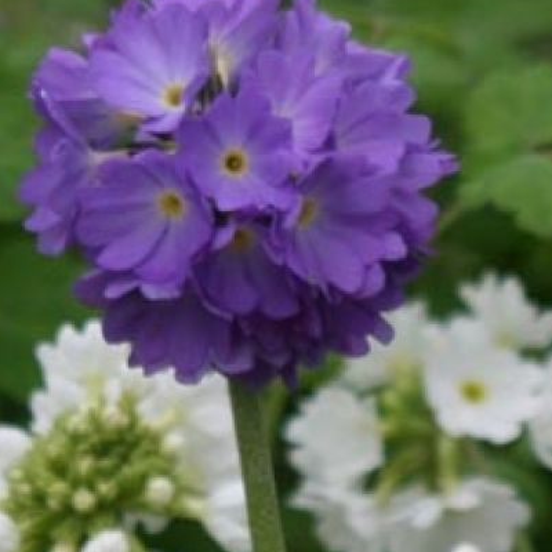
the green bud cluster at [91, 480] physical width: 2.7 centimetres
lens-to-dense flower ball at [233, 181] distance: 60.5 centimetres
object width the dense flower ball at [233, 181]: 5.9 centimetres
